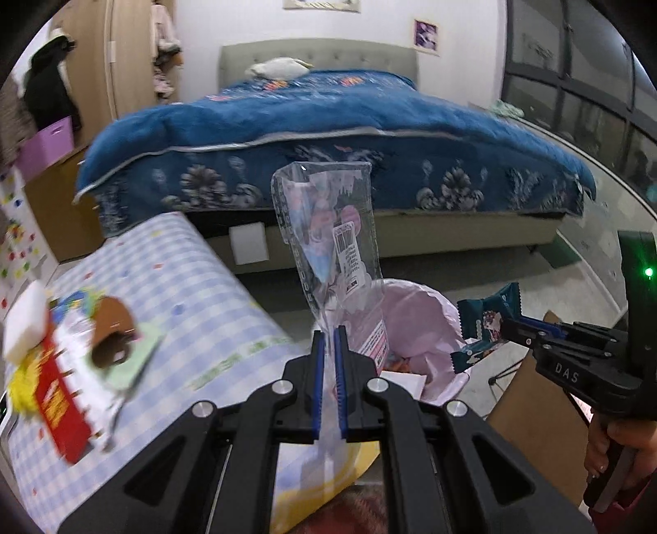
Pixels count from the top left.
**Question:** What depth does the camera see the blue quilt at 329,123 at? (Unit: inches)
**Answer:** 17 in.

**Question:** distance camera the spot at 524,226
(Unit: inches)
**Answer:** 30 in.

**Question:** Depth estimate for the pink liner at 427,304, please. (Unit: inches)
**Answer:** 18 in.

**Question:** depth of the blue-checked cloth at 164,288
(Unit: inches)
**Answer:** 10 in.

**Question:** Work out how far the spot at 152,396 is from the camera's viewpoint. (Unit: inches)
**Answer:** 6 in.

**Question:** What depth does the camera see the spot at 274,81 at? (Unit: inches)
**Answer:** 57 in.

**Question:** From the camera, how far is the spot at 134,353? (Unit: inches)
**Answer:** 7 in.

